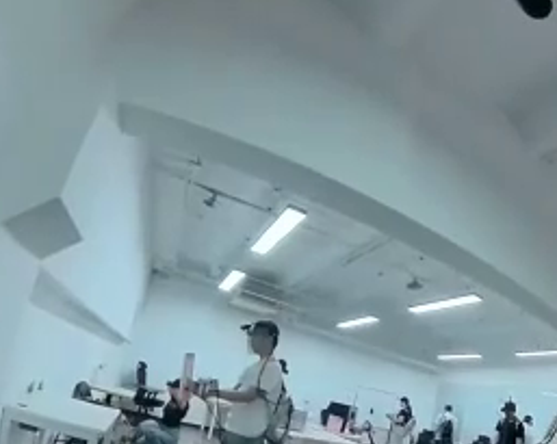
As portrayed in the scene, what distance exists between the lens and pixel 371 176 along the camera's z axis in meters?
1.621

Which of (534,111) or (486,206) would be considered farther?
(534,111)

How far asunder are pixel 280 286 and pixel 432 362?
109.31 inches

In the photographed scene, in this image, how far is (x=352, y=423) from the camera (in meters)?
3.959

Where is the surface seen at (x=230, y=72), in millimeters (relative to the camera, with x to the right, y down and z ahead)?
(-206, -688, 1540)

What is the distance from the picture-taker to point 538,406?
11.386 ft

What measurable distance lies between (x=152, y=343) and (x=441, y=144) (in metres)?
4.109

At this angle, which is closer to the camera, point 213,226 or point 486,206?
point 486,206

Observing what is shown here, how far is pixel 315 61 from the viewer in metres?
1.769

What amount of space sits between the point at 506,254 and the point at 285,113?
1550 millimetres

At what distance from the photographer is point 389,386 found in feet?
14.616

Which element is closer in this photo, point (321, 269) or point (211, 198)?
point (211, 198)

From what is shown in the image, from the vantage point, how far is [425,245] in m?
1.804

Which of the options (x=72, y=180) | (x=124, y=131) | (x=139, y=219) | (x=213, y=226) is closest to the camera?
(x=72, y=180)

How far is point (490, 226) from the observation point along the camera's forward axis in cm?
189.7

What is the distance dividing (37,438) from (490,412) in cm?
558.3

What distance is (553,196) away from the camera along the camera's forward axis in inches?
94.33

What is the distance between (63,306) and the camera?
6.705 ft

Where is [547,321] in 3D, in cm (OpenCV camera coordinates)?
(217.1, 62.3, 216.8)

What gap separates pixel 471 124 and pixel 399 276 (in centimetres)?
228.7

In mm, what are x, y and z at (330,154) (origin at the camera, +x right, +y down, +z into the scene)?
(235, -311, 1570)

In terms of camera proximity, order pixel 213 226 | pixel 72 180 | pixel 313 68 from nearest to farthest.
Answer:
1. pixel 72 180
2. pixel 313 68
3. pixel 213 226

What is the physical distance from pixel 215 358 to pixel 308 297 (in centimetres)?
164.7
